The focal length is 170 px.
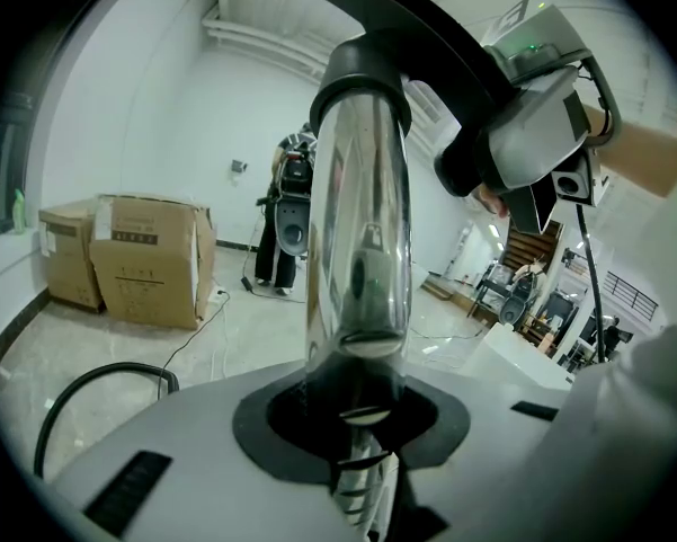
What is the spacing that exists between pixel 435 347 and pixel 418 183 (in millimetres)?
2941

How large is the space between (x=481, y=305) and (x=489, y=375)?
325.8 cm

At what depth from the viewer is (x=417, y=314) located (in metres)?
2.10

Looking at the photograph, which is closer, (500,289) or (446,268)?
(500,289)

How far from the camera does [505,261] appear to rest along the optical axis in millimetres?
3665

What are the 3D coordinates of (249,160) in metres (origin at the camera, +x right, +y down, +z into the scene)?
(-1.065, -1.308, 1.704)

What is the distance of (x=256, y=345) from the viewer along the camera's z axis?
881 millimetres

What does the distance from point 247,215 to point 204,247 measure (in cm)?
141.2

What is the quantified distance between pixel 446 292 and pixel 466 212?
2666 mm

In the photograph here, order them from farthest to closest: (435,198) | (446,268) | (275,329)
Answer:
(446,268)
(435,198)
(275,329)

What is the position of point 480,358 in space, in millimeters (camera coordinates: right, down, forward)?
(636, 398, 575)

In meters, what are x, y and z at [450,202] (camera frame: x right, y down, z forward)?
(2.729, -1.712, 3.564)

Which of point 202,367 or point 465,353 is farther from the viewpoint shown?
point 465,353

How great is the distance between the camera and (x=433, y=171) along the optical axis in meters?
2.95

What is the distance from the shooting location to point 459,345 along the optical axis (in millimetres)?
1636

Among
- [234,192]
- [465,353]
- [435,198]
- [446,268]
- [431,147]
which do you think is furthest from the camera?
[446,268]

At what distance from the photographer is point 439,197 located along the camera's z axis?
3.34 meters

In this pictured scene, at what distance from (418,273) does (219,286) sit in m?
3.15

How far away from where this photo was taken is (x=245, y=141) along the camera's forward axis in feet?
5.18

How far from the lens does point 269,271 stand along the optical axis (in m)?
1.51

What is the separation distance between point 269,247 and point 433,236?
374.7 cm

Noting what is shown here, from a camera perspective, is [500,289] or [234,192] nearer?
[234,192]

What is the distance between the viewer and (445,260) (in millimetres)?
4491
